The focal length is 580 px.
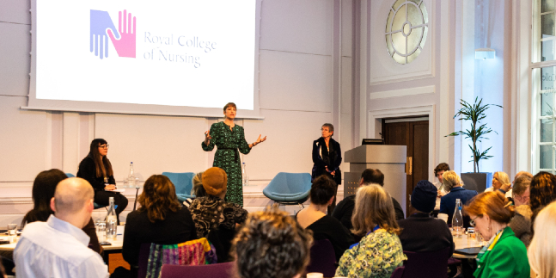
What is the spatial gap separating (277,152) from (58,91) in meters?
3.65

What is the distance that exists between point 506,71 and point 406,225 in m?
6.33

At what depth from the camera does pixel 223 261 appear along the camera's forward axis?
3751mm

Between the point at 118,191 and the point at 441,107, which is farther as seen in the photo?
the point at 441,107

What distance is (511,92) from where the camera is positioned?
8.88 meters

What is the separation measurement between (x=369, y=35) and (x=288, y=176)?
9.98 feet

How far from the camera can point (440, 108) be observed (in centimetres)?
927

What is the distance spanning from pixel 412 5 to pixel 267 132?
3281 mm

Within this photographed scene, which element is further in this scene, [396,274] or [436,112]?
[436,112]

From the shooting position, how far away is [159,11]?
29.8 feet

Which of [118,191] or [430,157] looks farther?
[430,157]

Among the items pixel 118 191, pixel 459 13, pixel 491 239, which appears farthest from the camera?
pixel 459 13

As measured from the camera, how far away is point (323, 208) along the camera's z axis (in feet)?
13.3

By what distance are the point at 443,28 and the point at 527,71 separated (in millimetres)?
1435

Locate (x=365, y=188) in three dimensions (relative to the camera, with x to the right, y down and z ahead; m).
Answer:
(0.49, 0.28, 3.25)

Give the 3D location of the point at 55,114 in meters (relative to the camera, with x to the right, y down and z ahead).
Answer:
(-3.22, -0.36, 8.57)

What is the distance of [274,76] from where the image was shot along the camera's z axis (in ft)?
33.2

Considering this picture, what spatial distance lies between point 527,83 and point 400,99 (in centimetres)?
206

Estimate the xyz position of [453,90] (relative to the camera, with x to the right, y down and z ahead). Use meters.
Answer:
(2.76, -0.76, 9.08)

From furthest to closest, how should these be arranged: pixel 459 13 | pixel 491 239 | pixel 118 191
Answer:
pixel 459 13, pixel 118 191, pixel 491 239

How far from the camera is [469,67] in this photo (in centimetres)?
921

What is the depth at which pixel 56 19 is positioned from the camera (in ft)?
27.6

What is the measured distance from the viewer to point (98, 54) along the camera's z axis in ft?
28.4
